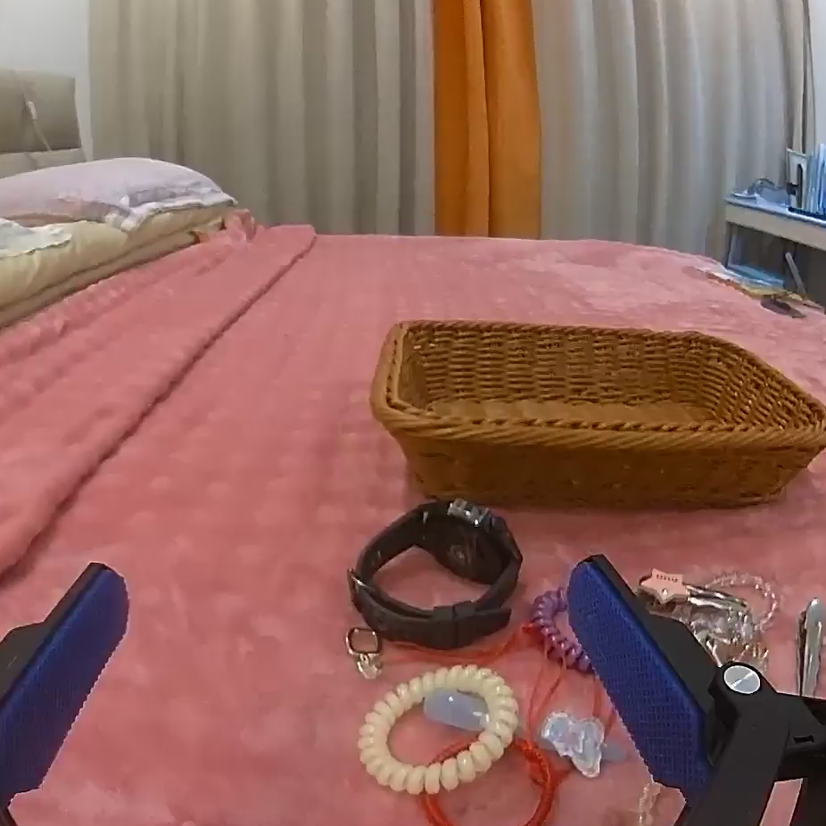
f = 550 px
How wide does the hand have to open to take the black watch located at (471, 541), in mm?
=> 70 millimetres.
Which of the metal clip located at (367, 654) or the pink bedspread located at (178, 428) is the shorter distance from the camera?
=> The metal clip.
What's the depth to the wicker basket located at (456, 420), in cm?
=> 25.1 centimetres.
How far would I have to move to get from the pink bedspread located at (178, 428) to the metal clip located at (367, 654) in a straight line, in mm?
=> 240 millimetres.
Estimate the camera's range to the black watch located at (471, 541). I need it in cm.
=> 22.7 centimetres.
